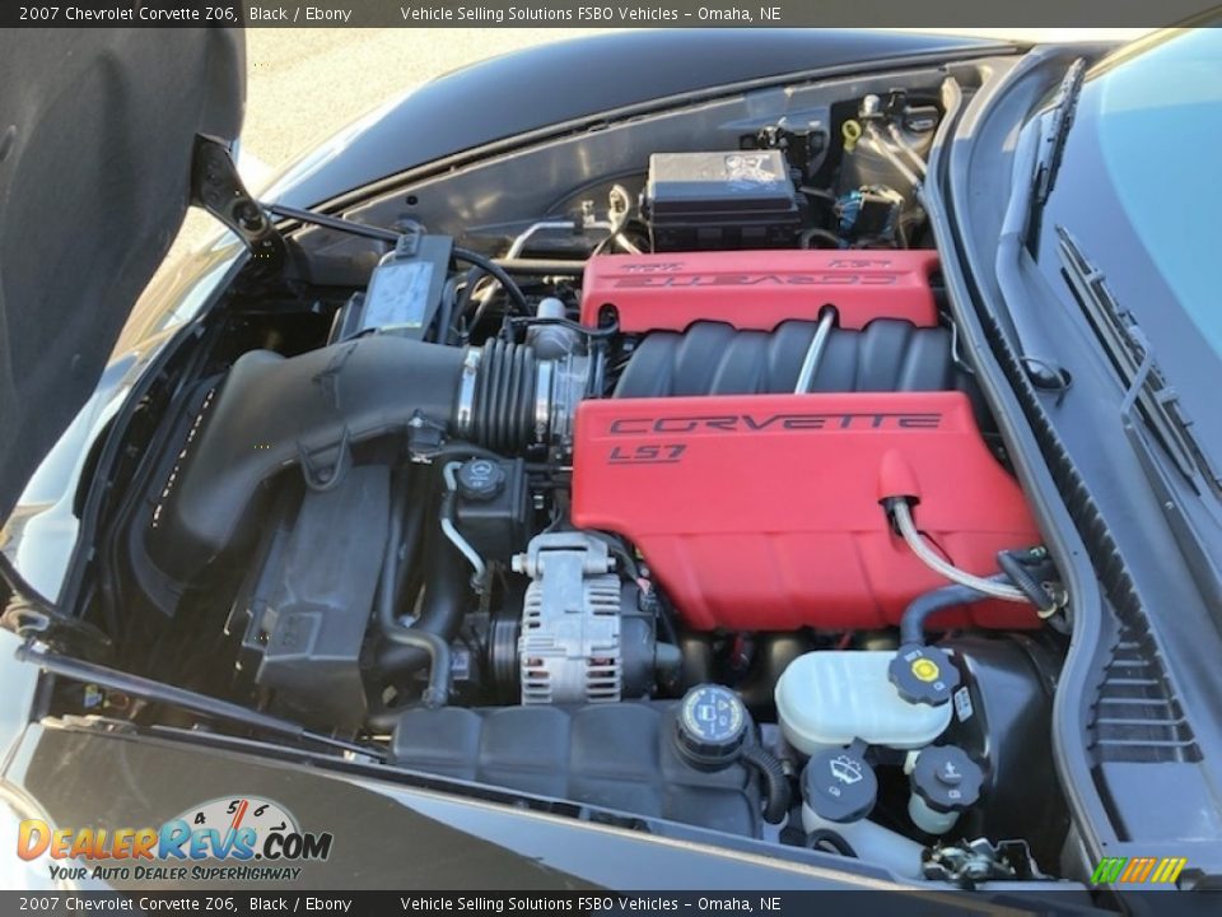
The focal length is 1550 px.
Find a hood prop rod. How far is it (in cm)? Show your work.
Pixel: (180, 697)
Endpoints: (17, 651), (383, 755)
Apparent span = sqrt((383 - 17)**2 + (755 - 651)**2) = 380 px
Actual span ~ 35.5 cm
Depth = focal length * actual span / apparent span = 1550 * 35.5 / 380 = 144.8 cm
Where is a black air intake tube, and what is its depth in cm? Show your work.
Pixel: (325, 427)
Endpoints: (157, 496), (519, 350)
Apparent span = sqrt((519 - 157)**2 + (496 - 350)**2) = 390 px
Actual span ~ 42.4 cm
Depth = focal length * actual span / apparent span = 1550 * 42.4 / 390 = 168.5 cm
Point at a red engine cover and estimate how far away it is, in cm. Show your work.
Pixel: (797, 501)
Endpoints: (575, 482), (1034, 527)
Apparent span = sqrt((1034 - 575)**2 + (527 - 482)**2) = 461 px
Actual span ~ 47.1 cm
Depth = focal length * actual span / apparent span = 1550 * 47.1 / 461 = 158.4 cm
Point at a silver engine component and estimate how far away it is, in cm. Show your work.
Pixel: (569, 622)
Endpoints: (565, 533), (573, 702)
Apparent span = sqrt((573 - 565)**2 + (702 - 533)**2) = 169 px
Actual span ~ 16.7 cm
Depth = focal length * actual span / apparent span = 1550 * 16.7 / 169 = 153.2 cm
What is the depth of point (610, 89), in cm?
220.5
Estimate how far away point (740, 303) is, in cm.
180.9
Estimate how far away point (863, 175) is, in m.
2.15
